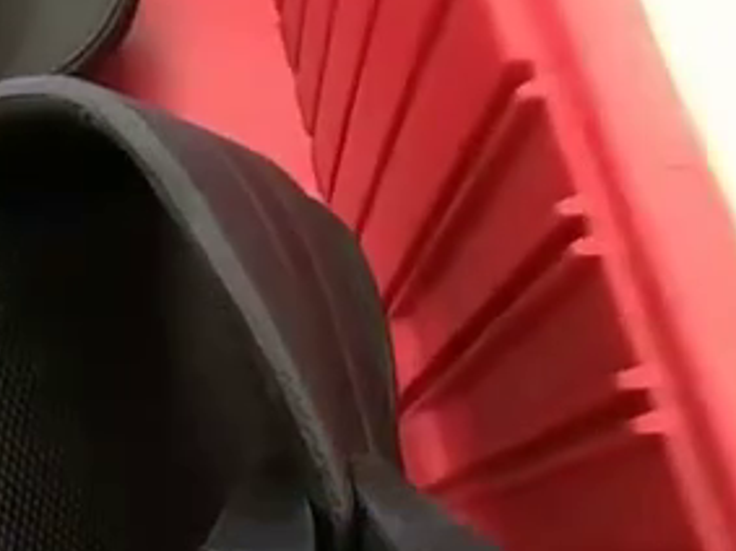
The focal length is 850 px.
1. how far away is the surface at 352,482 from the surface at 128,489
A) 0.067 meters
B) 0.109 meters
A) 0.067 meters
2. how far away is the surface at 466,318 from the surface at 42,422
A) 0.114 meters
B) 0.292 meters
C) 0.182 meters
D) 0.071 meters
A) 0.114 meters
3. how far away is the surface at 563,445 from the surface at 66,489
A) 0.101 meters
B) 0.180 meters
A) 0.101 meters
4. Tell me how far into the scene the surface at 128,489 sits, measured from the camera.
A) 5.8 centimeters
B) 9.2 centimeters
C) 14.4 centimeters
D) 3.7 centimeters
C) 14.4 centimeters
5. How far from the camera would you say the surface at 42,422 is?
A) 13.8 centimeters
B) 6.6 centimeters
A) 13.8 centimeters
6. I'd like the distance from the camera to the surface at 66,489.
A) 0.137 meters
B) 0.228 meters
A) 0.137 meters
